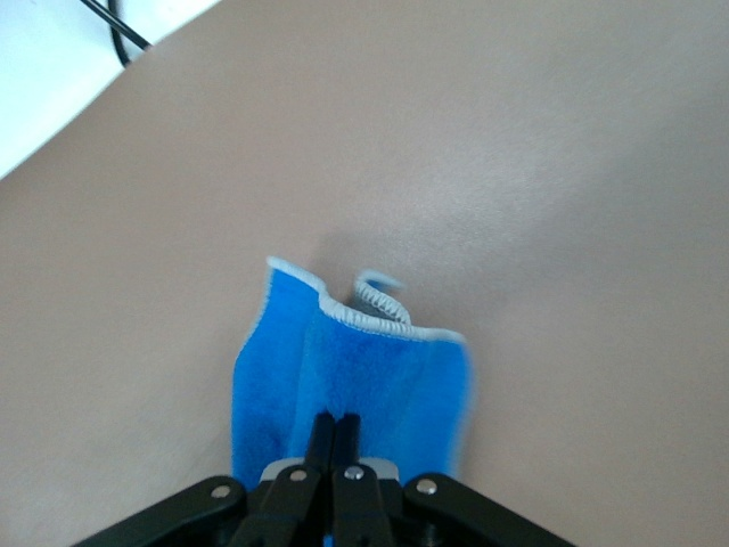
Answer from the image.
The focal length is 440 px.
Q1. How far is the cloth near column 352, row 370 from me, looking through this camera, in inches? No need to be exact.
A1. About 6 inches

Q2. Looking at this photo, what's the depth of pixel column 368, row 294, in inches? No need to be exact.
A2. About 10 inches

Q3. Measure how far pixel column 260, row 204 and the cloth near column 352, row 370 are from each other. I need it in inches. No need to be exact.
A3. About 6 inches

Q4. Of the two, pixel column 345, row 332 and pixel column 361, row 475, which one is farther back?
A4. Pixel column 345, row 332

